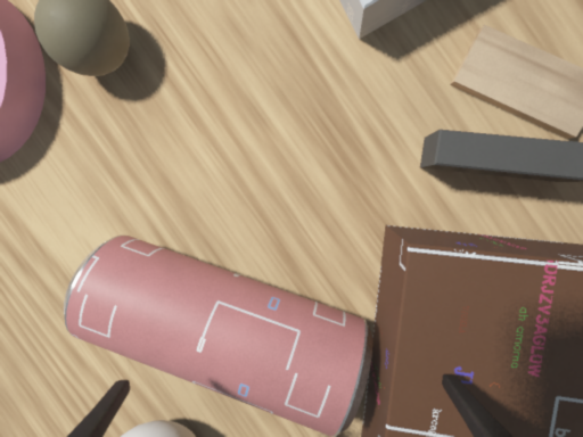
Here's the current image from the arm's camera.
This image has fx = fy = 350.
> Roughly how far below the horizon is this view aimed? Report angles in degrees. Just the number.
81
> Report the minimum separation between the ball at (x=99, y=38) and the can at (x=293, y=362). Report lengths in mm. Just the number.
81
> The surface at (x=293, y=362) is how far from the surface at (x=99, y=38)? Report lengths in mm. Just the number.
167
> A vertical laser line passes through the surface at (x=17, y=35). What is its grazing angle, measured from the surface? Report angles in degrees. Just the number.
1
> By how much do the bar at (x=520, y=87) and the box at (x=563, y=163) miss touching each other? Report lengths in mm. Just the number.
6
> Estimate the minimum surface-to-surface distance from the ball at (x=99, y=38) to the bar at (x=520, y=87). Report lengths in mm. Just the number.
160
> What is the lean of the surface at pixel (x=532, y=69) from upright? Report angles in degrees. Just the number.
90
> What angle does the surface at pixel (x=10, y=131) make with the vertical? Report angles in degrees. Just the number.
0
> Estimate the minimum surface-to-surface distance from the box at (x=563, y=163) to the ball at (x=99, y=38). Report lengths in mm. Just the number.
154
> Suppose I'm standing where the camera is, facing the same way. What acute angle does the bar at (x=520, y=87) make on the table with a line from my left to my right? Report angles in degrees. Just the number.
26
